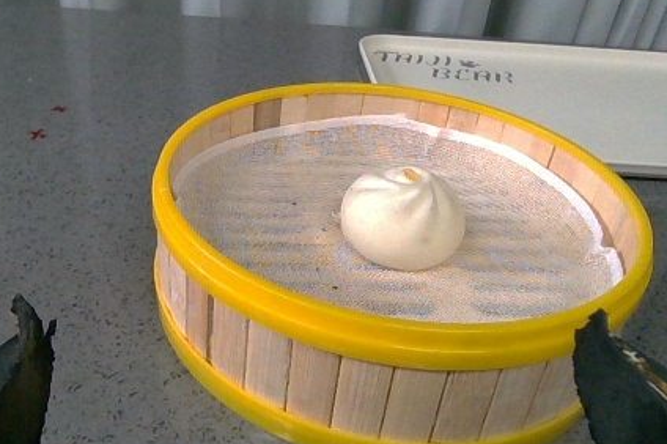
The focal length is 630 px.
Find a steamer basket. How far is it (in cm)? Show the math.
Pixel: (354, 386)
Endpoints: (157, 230), (622, 323)
Size in pixels = √((622 - 157)² + (323 - 230)²) = 474 px
Real size ≈ 17.4 cm
Distance = focal length × real size / size in pixels = 630 × 17.4 / 474 = 23.1 cm
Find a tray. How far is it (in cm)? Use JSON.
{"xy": [655, 112], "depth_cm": 55.9}
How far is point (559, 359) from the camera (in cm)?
21.3
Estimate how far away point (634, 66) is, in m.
0.664
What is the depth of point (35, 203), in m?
0.376
